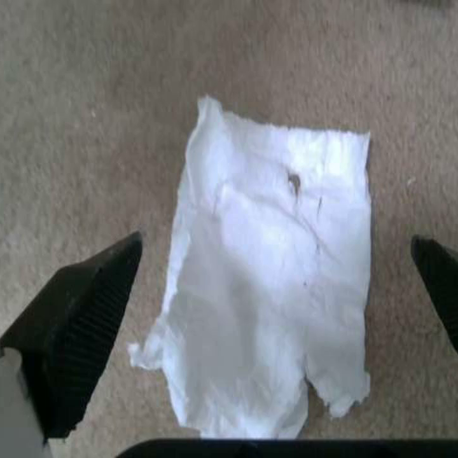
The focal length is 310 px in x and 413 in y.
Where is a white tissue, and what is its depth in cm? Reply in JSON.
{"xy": [261, 315], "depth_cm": 14.0}
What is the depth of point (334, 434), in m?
0.142
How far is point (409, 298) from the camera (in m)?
0.149
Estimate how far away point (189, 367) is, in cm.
13.2
